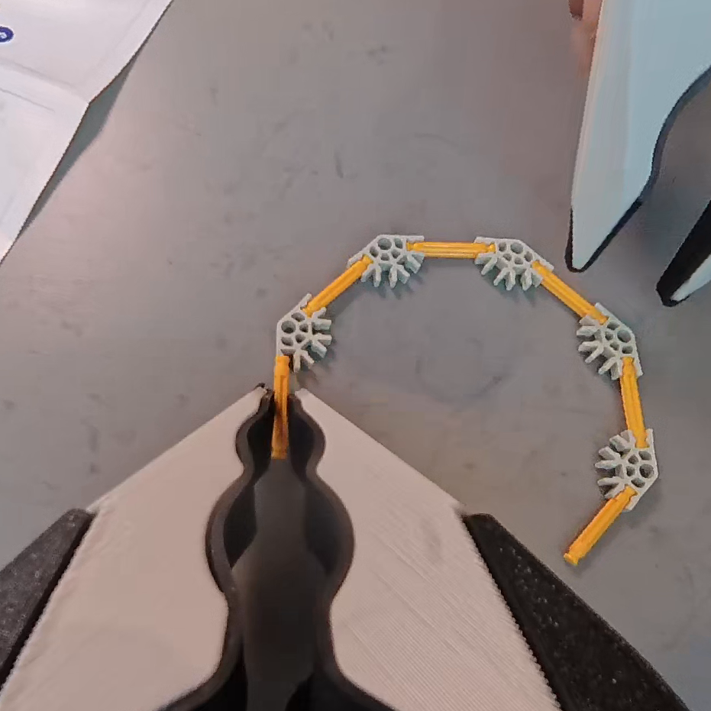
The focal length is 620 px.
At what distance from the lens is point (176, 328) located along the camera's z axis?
0.162 metres

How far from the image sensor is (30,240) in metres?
0.165

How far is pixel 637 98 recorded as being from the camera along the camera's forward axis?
14.6 centimetres

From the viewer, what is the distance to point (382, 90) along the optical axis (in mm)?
207

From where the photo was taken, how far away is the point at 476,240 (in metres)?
0.188

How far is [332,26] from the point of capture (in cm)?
21.5

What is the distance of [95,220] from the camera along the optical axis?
0.171m

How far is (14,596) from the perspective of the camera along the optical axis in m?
0.072
